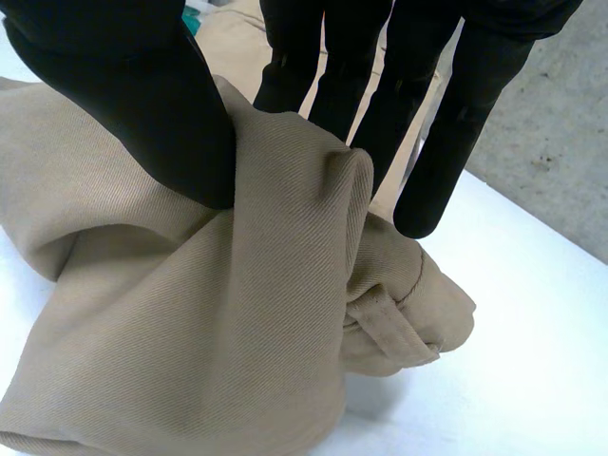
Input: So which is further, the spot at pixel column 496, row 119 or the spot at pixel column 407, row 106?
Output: the spot at pixel column 496, row 119
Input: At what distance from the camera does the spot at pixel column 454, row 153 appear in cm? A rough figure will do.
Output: approx. 12 cm
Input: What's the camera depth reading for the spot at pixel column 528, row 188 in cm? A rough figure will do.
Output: approx. 57 cm
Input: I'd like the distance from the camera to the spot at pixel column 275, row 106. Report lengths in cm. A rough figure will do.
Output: approx. 14 cm
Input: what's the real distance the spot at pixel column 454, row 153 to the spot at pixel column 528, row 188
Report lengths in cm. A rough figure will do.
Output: approx. 55 cm
